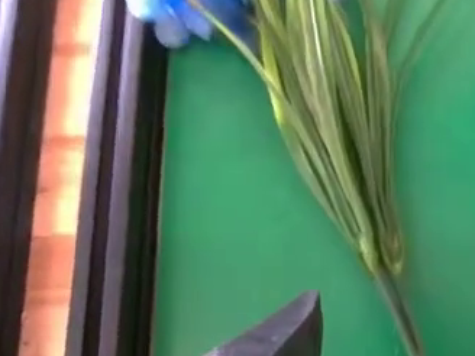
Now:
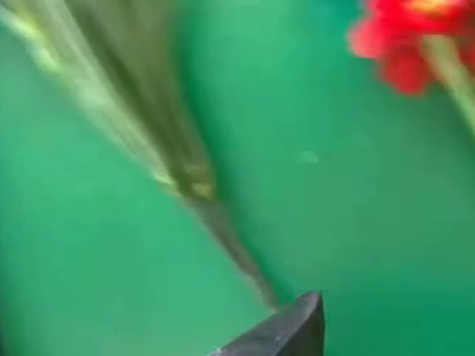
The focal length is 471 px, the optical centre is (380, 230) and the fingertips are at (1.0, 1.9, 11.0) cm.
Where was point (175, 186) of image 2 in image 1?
[372, 256]
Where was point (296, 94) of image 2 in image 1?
out of view
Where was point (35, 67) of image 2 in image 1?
[272, 114]
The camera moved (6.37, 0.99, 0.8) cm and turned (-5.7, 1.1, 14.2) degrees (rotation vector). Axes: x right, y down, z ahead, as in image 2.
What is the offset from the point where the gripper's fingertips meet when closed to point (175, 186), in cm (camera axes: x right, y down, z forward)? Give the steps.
In image 1: (372, 256)
Lens distortion: small
Corrected for the turn = (372, 256) rotated by (5.7, -1.1, -14.2) degrees = (364, 212)
Shift in x = 364 − 175 = 189 px
Pixels from centre = 364 − 380 = -16 px
Depth = (focal length × move right − pixels from centre × move ahead) ÷ shift = (471 × 6.37 − (-16) × 0.8) ÷ 189 = (3000.27 − (-12.8)) ÷ 189 = 3013.07 ÷ 189 = 15.9 cm
Right of the camera = (x − centre x) × depth ÷ focal length = (175 − 380) × 15.9 ÷ 471 = -6.9 cm
Down from the camera = (y − centre y) × depth ÷ focal length = (186 − 230) × 15.9 ÷ 471 = -1.5 cm
Offset = (right, down, depth) − fingertips = (-6.9, -1.5, 15.9) − (1.0, 1.9, 11.0) = (-7.9, -3.4, 4.9) cm
If I closed now, would that point be between the fingertips? no
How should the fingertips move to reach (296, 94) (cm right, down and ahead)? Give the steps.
In image 1: out of view, so can't triangulate
Depth by eye ≈ 16.7 cm
Right of the camera = (x − centre x) × depth ÷ focal length = (296 − 380) × 16.7 ÷ 471 = -3.0 cm
Down from the camera = (y − centre y) × depth ÷ focal length = (94 − 230) × 16.7 ÷ 471 = -4.8 cm
Offset = (right, down, depth) − fingertips = (-3.0, -4.8, 16.7) − (1.0, 1.9, 11.0) = (-4.0, -6.7, 5.7) cm
If I closed now, would that point be between the fingertips? no
